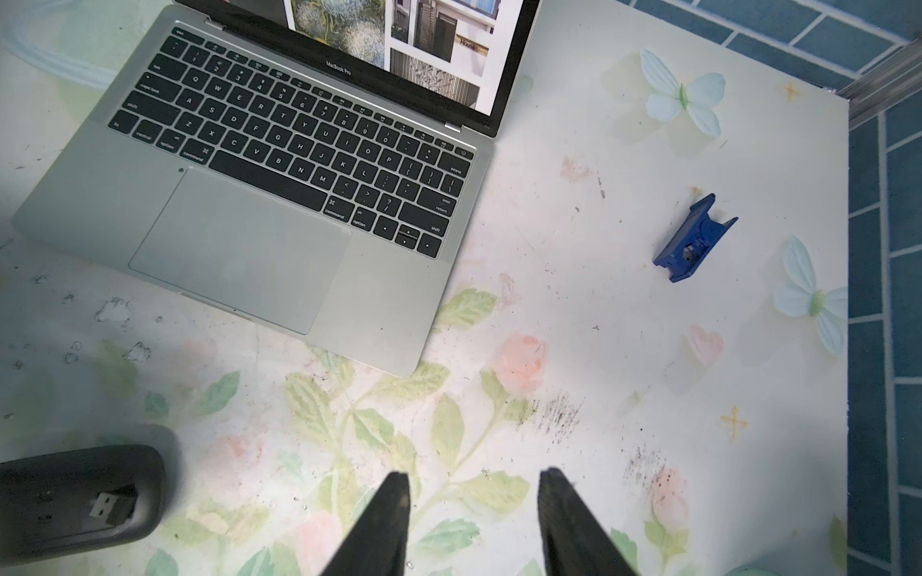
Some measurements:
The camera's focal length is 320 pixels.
Question: Work out how far left or right the open silver MacBook Pro laptop near (239, 250) is from the claw. [millimetres] Count right as positive.
Answer: -182

Question: what is distance of the open silver MacBook Pro laptop near (239, 250) to the camera
[millimetres]
Answer: 258

